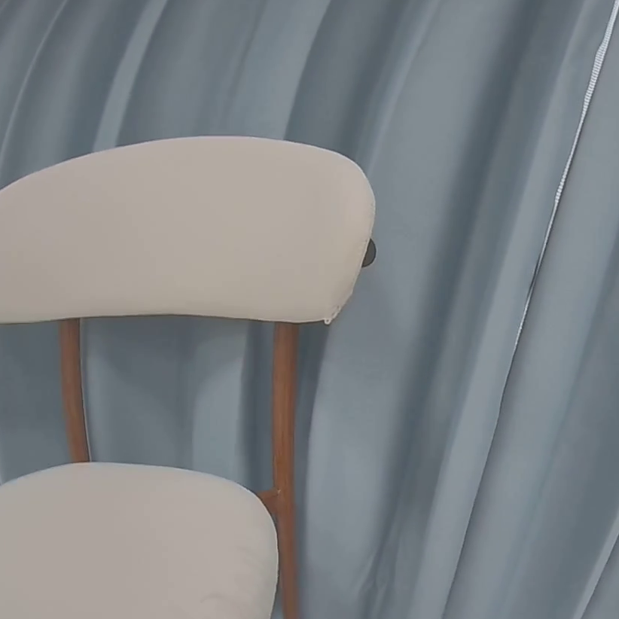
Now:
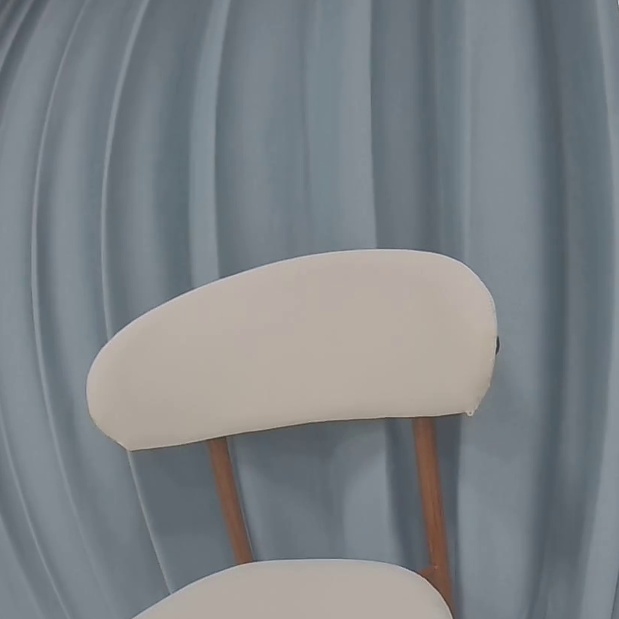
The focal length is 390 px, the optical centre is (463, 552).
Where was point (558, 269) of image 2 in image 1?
[467, 204]
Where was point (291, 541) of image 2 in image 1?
[135, 446]
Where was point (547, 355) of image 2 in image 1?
[434, 287]
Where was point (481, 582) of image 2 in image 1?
[327, 516]
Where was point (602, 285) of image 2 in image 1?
[504, 226]
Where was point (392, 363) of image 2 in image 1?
[257, 256]
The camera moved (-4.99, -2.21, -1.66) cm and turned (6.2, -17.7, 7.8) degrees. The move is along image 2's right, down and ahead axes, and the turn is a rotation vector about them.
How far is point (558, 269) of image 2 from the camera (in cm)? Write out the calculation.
Match in image 1: (467, 204)
Lens distortion: too large to triangulate
Depth ≈ 42.0 cm
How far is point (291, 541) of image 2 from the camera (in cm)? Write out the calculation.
Match in image 1: (135, 446)
Lens distortion: too large to triangulate
Depth ≈ 61.4 cm
